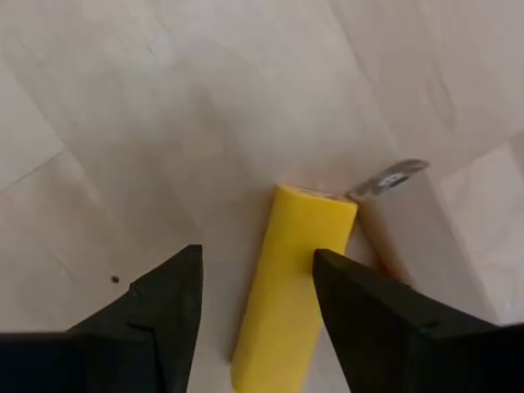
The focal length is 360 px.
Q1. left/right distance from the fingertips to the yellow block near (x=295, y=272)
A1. 12 mm to the right

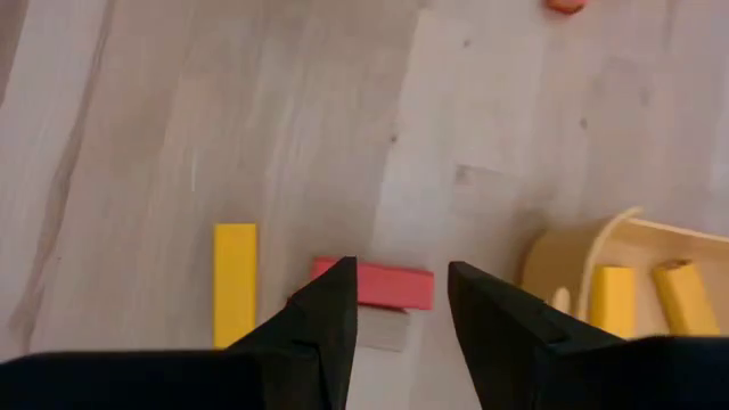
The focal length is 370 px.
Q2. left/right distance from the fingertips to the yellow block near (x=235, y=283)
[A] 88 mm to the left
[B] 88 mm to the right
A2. A

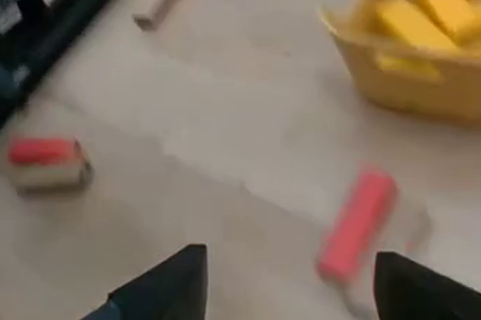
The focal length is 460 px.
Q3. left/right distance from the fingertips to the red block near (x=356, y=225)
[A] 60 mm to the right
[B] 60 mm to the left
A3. A

